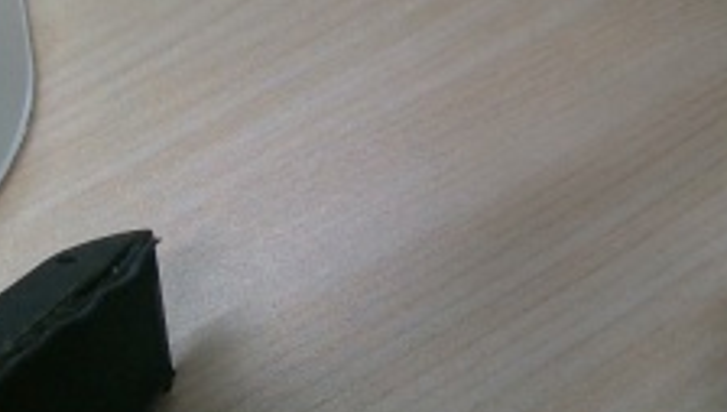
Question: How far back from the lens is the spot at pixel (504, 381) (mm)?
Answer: 100

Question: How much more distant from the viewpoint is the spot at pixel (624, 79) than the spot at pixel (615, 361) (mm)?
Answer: 23

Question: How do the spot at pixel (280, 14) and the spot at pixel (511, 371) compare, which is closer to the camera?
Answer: spot at pixel (511, 371)

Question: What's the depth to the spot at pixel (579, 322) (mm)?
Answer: 103

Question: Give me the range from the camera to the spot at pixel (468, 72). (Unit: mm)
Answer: 125

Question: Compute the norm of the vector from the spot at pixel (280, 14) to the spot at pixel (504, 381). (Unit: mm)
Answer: 79

